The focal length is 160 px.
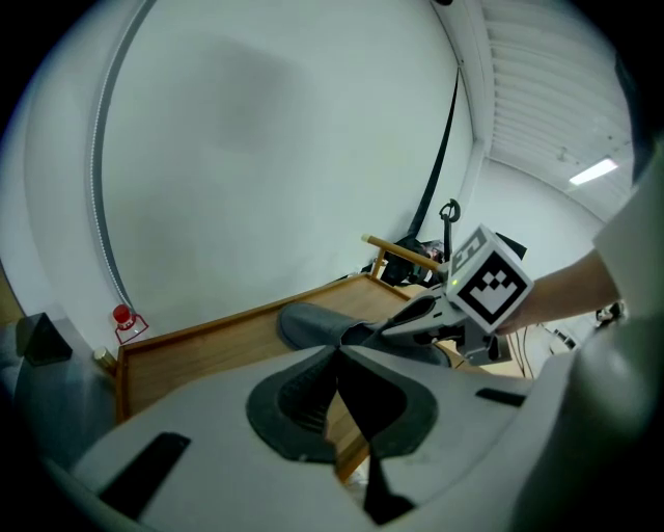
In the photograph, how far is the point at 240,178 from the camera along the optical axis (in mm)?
292

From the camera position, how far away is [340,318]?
25.2cm

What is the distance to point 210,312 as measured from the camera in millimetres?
357

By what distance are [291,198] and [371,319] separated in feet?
1.275

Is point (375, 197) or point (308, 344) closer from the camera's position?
point (308, 344)

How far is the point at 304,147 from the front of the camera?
36.4cm

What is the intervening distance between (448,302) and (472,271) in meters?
0.068

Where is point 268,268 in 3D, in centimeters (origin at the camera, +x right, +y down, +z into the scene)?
(-20.0, 0.7, 45.9)

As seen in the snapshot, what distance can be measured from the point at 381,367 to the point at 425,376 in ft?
0.075

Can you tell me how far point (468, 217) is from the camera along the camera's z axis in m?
2.635

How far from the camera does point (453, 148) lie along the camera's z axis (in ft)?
3.838

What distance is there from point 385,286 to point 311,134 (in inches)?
20.09

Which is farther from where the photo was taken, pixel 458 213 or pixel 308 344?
pixel 458 213

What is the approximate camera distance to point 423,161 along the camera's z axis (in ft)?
3.042

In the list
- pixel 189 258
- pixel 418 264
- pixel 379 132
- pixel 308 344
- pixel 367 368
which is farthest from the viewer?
pixel 379 132

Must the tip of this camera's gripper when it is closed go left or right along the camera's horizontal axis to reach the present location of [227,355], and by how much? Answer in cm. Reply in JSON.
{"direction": "left", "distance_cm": 17.1}

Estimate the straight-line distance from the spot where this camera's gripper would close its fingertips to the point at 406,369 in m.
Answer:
0.054

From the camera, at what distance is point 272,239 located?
1.405 ft

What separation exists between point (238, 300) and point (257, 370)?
0.432 meters

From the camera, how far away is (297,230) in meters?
0.481

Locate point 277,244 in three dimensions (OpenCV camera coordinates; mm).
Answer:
(-167, -65, 449)

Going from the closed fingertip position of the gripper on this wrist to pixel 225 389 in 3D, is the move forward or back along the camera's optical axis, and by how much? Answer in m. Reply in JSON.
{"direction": "back", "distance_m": 0.062}

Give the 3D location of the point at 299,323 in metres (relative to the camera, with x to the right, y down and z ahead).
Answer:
(-0.059, 0.100, 0.257)

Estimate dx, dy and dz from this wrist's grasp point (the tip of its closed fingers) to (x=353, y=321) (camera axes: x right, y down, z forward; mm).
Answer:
(24, 35, 131)

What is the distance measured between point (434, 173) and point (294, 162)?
1380 mm

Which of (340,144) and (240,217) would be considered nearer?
(240,217)

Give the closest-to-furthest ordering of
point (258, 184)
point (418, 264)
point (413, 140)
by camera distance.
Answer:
point (258, 184)
point (418, 264)
point (413, 140)
